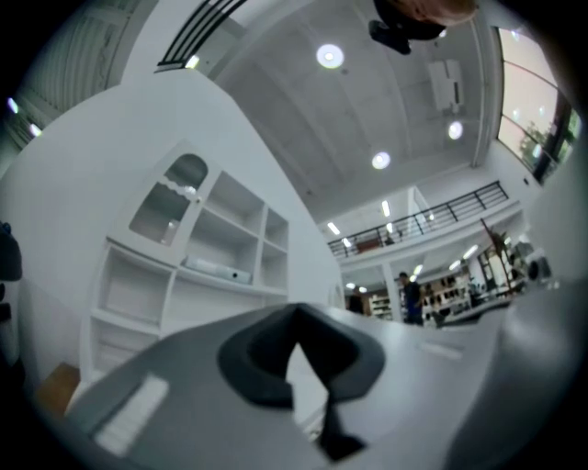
Estimate the distance from the camera to point (318, 205). In cm, please.
630
What's the distance to point (347, 207) from the camera position (cm)?
556
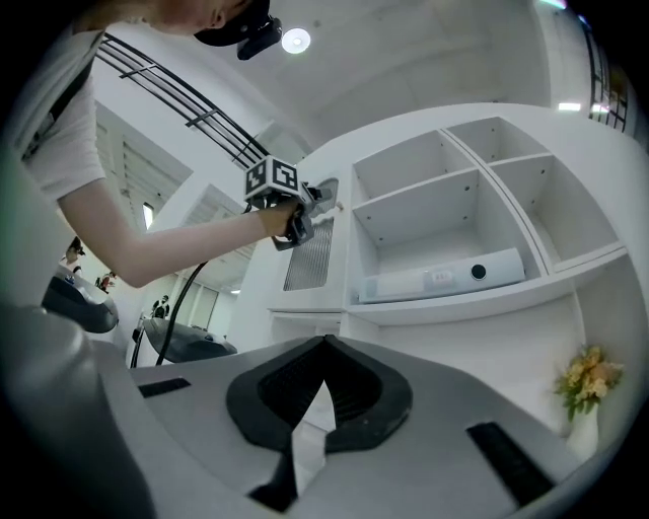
Estimate the distance from the camera to point (408, 306). In cm, please.
26
What's the distance to point (378, 179) from the camera position (cm)?
67
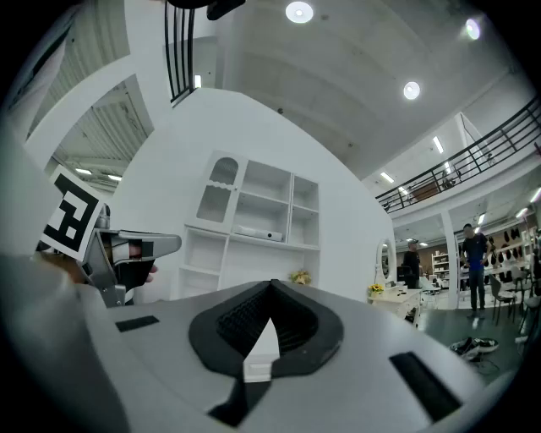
Estimate the distance from the camera to point (198, 227). In cm, please.
73
What's the distance to point (185, 110) from the camera position (cm)?
129
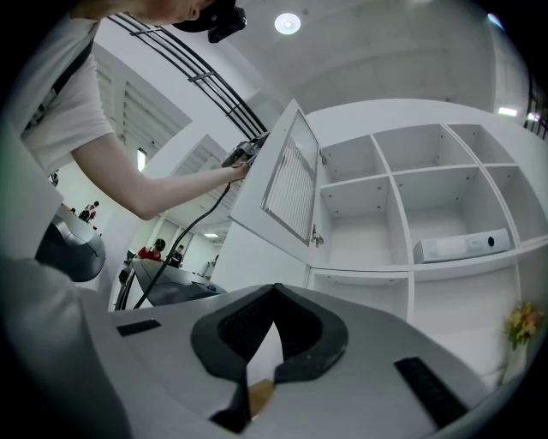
Estimate the distance from the camera to point (203, 311). In cm, please.
6
What's the distance to point (286, 133) from the camera position (cm)?
35
